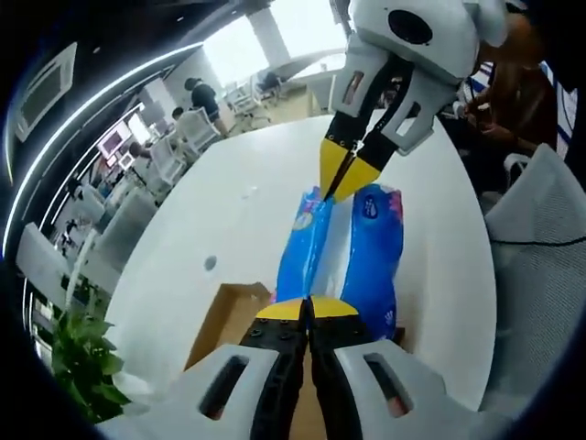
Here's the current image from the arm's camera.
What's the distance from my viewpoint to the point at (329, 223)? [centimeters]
14.7 cm
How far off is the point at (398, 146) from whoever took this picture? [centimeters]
11.2 cm
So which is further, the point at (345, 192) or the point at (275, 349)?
the point at (345, 192)
